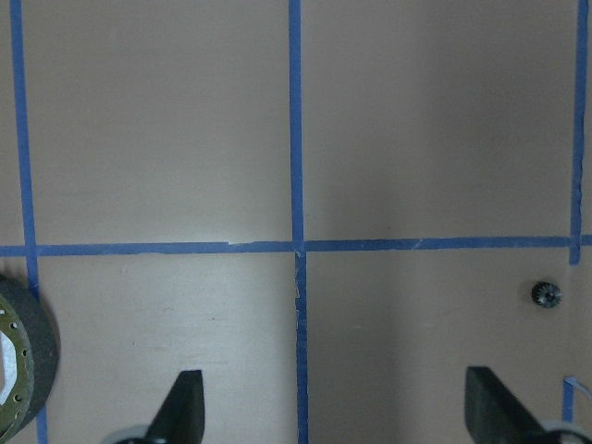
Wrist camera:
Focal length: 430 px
Q1. What's the distance from my viewpoint to point (418, 419) (centimeters)? Number only.
A1. 39.0

Q2. How far does the camera sit from point (495, 253) (centimeters)? Number only.
A2. 37.9

Q3. For the log: distance between point (495, 253) and point (111, 269) (centimeters)? Number only.
A3. 34.2

Q4. Is the camera more than 55 cm away from point (428, 171)? Write 1 for yes and 0 for no.
A4. 0

